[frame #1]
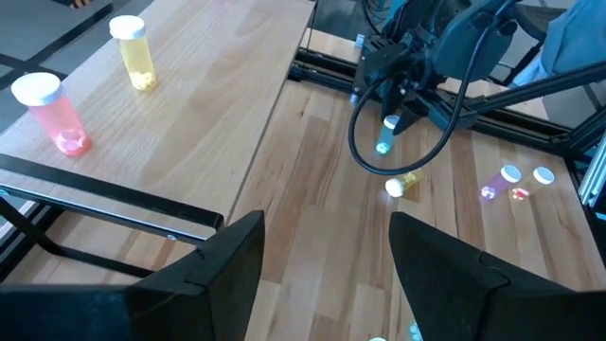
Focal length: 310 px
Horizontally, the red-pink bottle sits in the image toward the left.
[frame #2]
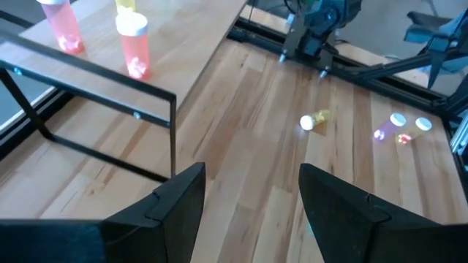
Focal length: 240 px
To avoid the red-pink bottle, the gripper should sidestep right.
